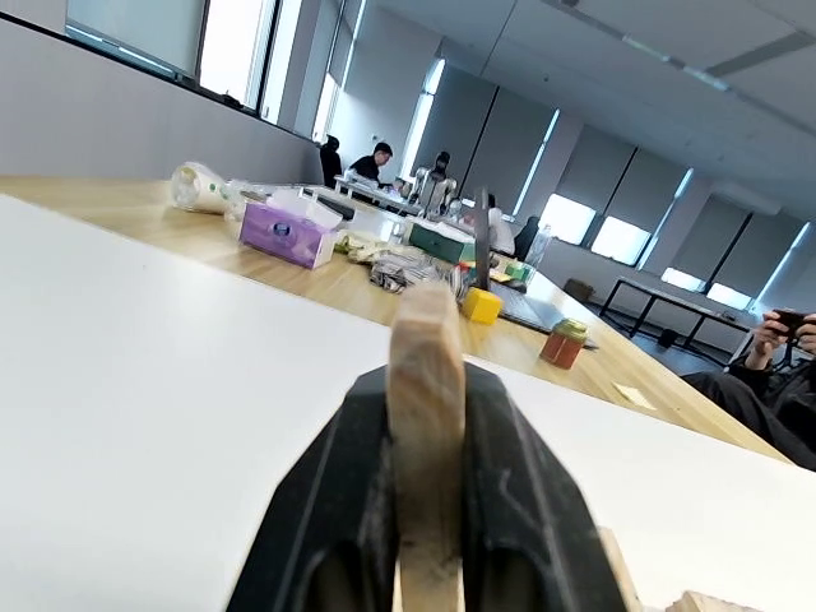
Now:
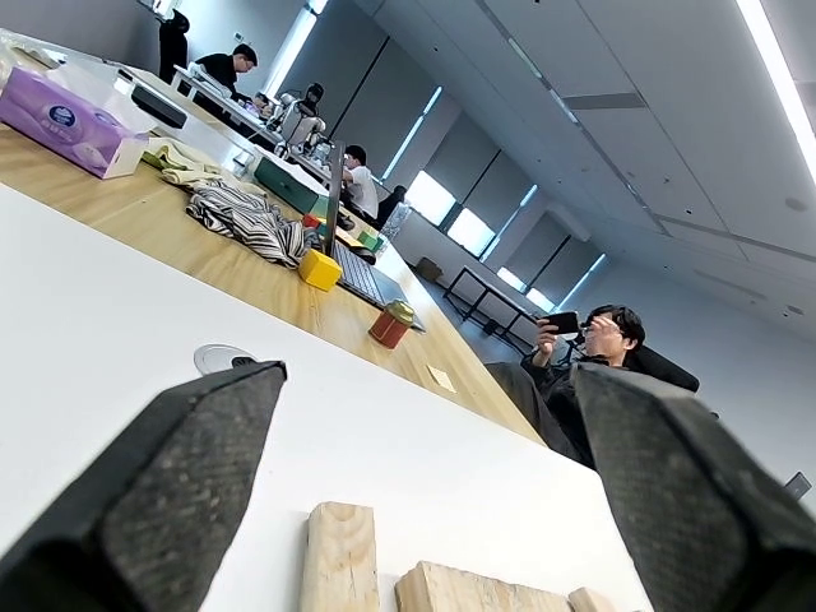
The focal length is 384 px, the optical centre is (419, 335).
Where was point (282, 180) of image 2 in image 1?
[431, 239]
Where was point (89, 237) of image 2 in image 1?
[319, 309]
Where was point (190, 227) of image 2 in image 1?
[375, 292]
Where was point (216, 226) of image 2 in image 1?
[393, 286]
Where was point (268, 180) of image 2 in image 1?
[420, 242]
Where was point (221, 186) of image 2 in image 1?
[390, 254]
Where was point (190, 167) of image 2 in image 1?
[365, 246]
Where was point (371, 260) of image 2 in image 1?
[523, 289]
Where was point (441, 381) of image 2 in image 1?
[633, 398]
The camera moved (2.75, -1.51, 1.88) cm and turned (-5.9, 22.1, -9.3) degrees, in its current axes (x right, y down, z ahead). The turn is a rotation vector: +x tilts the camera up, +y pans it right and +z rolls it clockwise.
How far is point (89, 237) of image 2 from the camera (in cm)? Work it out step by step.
In image 1: (319, 309)
Lens distortion: small
Without the rotation = (319, 309) rotated by (5.9, -22.1, 9.3) degrees = (141, 226)
Shift in x = 141 - 89 = 52 px
Pixels from centre = 141 - 419 = -278 px
Depth = (focal length * move right - pixels from centre * move ahead) / shift = (384 * 2.75 - (-278) * 1.88) / 52 = (1056 - (-522.64)) / 52 = 1578.64 / 52 = 30.4 cm
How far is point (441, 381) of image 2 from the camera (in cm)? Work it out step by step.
In image 1: (633, 398)
Lens distortion: small
Without the rotation = (633, 398) rotated by (5.9, -22.1, 9.3) degrees = (457, 371)
Shift in x = 457 - 441 = 16 px
Pixels from centre = 457 - 419 = 38 px
Depth = (focal length * move right - pixels from centre * move ahead) / shift = (384 * 2.75 - 38 * 1.88) / 16 = (1056 - 71.44) / 16 = 984.56 / 16 = 61.5 cm
